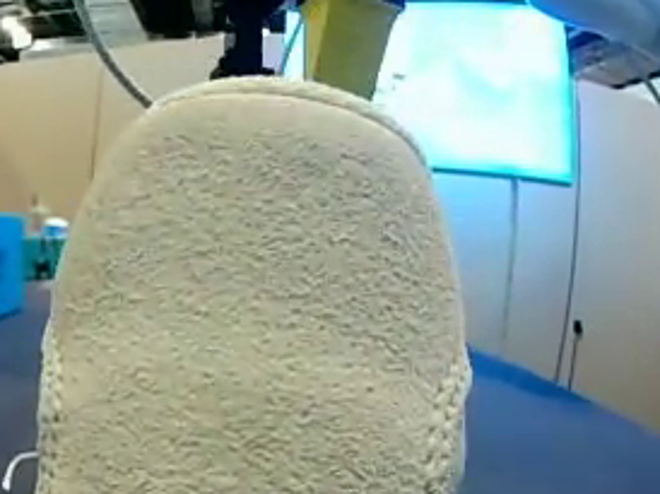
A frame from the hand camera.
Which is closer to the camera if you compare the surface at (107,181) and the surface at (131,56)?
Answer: surface at (107,181)
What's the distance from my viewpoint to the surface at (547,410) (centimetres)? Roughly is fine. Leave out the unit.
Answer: 39
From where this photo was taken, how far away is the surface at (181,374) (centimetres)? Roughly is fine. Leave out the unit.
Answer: 6
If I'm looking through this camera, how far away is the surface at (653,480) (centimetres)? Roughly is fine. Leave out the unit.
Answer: 25
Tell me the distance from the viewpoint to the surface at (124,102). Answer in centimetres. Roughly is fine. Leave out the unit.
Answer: 233
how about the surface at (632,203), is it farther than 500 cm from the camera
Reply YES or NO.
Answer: NO
